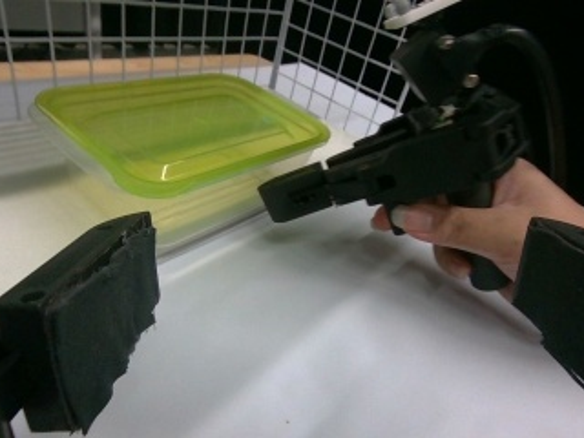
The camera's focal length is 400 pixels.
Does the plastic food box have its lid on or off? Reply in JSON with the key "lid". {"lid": "on"}
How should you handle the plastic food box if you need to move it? Grip it gently by its sides and keep it level so you don't squash the plastic or knock the lid loose.
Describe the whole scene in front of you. A clear plastic box with a green lid sits on a white surface in front of a wire grid. On the right, a person's hand holds a black handheld gripper device pointed toward the box. Dark gripper fingers show at the left and right edges of the view.
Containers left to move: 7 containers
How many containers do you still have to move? You still have 7 containers to move.
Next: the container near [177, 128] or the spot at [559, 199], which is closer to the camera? The spot at [559, 199] is nearer the lens.
